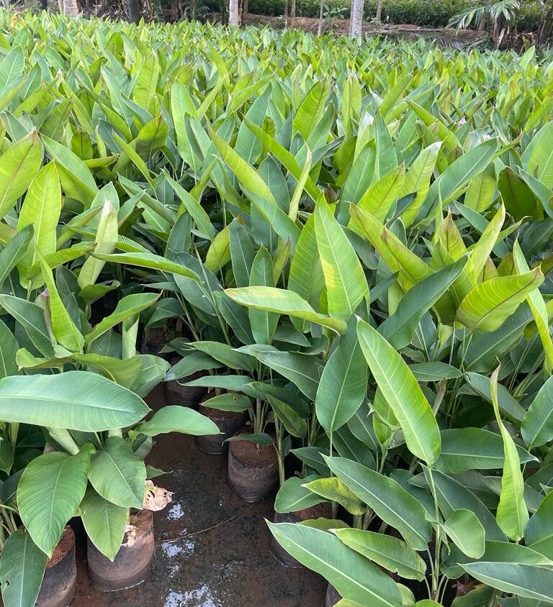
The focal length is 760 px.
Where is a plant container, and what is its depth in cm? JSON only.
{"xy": [125, 558], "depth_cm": 175.1}
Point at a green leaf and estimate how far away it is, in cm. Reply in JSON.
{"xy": [509, 481], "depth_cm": 138.8}
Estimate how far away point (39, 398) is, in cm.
144.0
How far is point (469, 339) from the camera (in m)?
1.655
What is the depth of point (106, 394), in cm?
145.7
